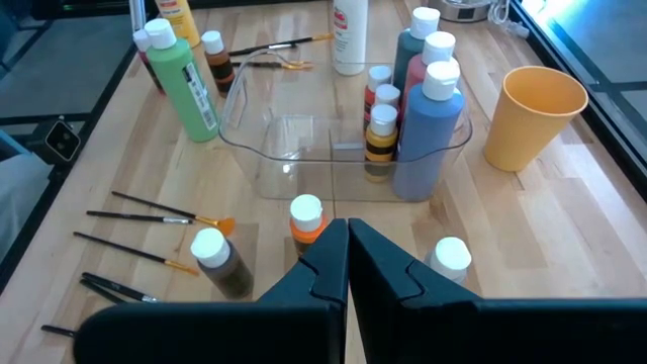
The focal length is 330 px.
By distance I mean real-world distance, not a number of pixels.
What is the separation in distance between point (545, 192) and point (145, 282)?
47.2 centimetres

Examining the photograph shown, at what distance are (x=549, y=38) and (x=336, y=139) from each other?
411mm

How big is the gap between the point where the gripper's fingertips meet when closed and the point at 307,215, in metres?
0.166

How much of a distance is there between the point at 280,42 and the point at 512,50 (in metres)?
0.413

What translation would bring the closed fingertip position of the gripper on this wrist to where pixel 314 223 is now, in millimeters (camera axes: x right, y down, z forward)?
(-17, 19, 169)

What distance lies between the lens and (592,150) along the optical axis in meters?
0.424

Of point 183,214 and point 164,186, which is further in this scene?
point 164,186

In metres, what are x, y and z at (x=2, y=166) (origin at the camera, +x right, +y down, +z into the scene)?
(-0.495, -0.021, 0.499)

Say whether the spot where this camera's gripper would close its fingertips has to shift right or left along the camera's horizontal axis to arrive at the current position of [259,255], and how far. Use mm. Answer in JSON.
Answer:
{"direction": "left", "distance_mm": 81}

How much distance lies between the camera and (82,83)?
195.3 centimetres

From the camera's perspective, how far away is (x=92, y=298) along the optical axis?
1.118 feet

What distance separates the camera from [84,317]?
329 millimetres

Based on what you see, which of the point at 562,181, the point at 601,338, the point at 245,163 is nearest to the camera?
the point at 601,338

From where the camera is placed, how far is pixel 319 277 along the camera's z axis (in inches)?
2.60

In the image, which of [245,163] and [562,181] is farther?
[562,181]

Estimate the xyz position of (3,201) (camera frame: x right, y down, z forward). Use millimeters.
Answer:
(-470, 32, 476)

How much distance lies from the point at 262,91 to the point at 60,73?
221.9 cm

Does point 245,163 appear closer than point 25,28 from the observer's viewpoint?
Yes

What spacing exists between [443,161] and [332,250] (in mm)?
274

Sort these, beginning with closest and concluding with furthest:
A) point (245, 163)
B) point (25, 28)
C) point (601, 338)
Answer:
point (601, 338) < point (245, 163) < point (25, 28)

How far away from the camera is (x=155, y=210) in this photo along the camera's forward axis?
404 mm

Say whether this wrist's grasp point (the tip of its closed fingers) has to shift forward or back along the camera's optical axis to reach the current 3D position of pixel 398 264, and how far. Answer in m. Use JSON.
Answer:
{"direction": "back", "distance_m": 0.037}

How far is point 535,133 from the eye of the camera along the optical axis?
0.346 metres

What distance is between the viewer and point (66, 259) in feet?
1.211

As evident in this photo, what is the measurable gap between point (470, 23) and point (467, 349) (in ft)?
2.338

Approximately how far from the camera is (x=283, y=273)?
348 mm

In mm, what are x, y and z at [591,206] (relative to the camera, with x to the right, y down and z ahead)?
(313, 31, 374)
